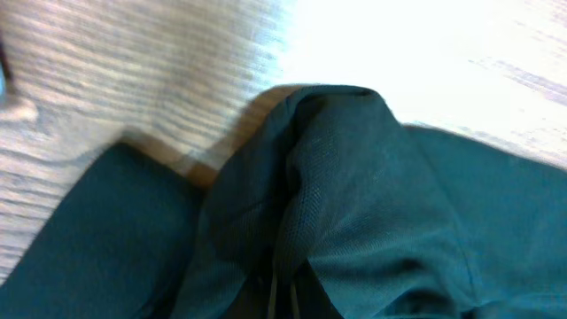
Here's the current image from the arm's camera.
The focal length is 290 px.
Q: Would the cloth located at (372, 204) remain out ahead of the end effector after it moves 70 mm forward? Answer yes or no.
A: no
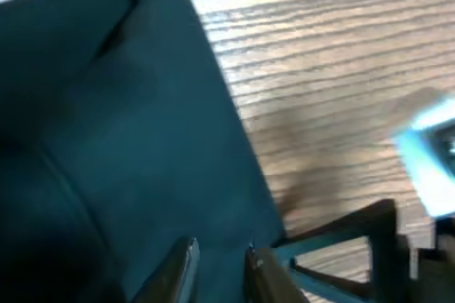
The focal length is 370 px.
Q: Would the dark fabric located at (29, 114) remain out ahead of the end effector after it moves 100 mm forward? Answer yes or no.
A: no
